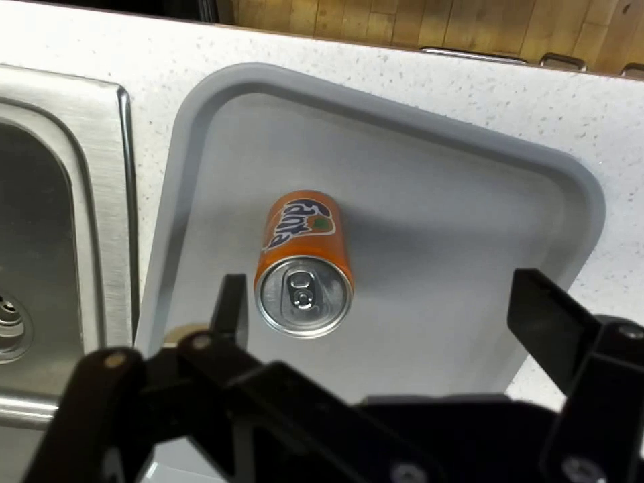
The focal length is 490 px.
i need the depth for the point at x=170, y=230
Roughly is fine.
341 millimetres
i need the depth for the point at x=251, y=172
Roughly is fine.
341 millimetres
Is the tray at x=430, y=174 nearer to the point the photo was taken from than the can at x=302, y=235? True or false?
false
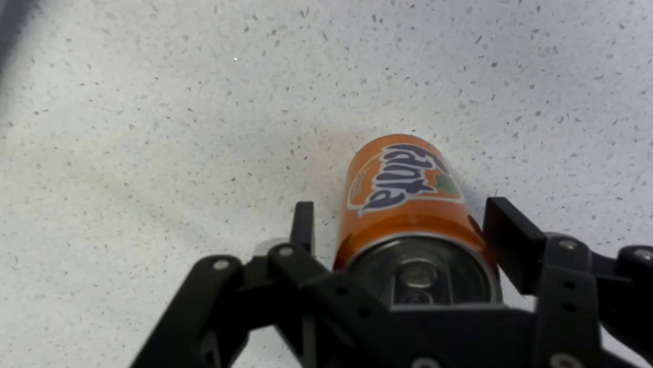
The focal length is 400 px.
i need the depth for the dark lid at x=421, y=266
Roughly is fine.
132 millimetres
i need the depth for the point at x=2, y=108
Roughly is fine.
232 millimetres
